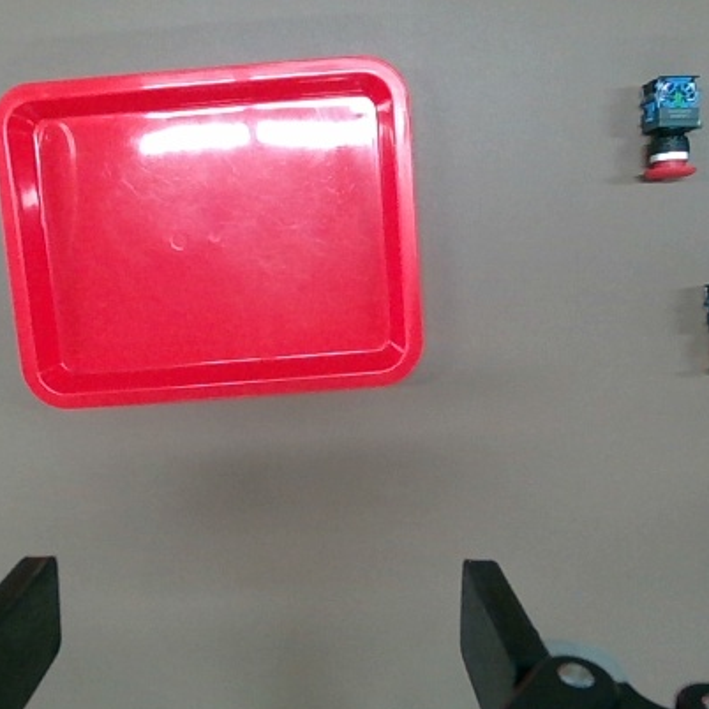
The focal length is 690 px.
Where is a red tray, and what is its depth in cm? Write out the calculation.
Pixel: (212, 228)
Opposite edges: (6, 249), (414, 218)
Size in the image = sqrt((414 - 6)**2 + (249 - 218)**2) = 409 px
Physical size ~ 33.1 cm
Distance = focal length * physical size / size in the image = 690 * 33.1 / 409 = 55.8 cm
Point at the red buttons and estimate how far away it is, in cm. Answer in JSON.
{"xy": [669, 124], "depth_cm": 54.1}
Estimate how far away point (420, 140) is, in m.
0.57
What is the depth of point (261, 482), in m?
0.61
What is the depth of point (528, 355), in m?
0.59
